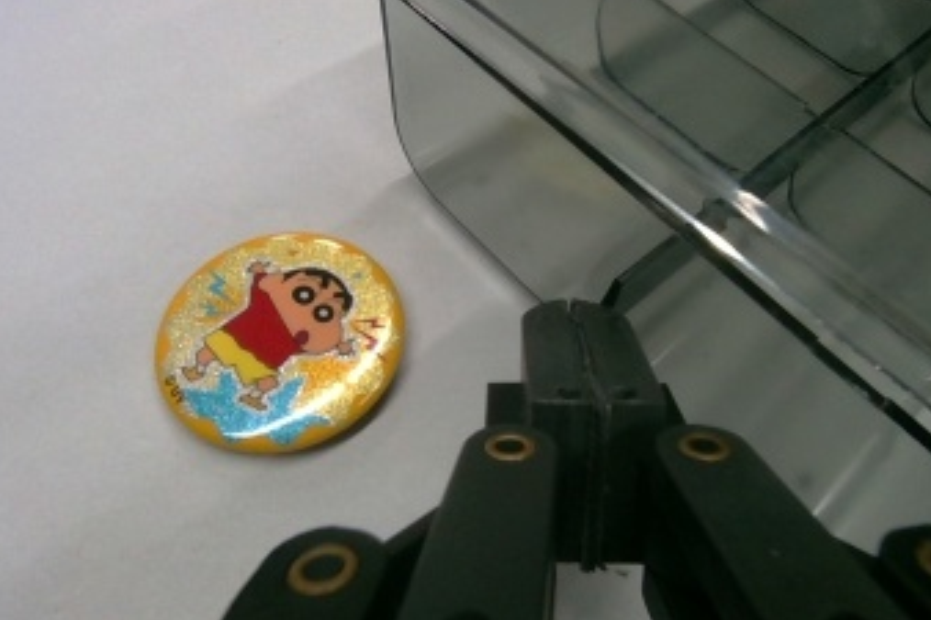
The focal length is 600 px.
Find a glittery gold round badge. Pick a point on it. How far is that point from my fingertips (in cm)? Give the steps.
Where the fingertips would meet: pixel (561, 356), depth ~ 11.4 cm
Glittery gold round badge: pixel (279, 337), depth ~ 10.7 cm
Forward = object depth - fingertip depth = 10.7 - 11.4 = -0.7 cm
Right of the fingertips ~ -5.1 cm
Down from the fingertips ~ -0.4 cm
Distance = sqrt(forward**2 + right**2 + down**2) = sqrt((-0.7)**2 + (-5.1)**2 + (-0.4)**2) = 5.2 cm
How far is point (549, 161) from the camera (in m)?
0.088
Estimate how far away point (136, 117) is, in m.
0.135
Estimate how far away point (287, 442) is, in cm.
10.0
